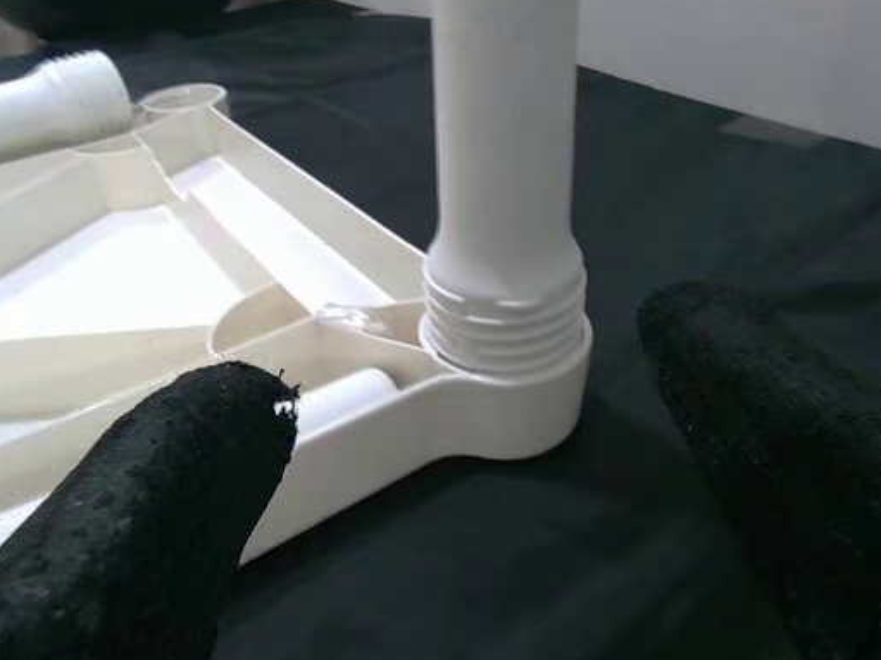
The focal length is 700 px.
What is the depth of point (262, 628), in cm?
17.0
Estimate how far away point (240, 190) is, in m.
0.370
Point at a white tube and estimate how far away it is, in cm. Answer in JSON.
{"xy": [504, 264], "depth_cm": 18.2}
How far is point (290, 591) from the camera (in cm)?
17.8
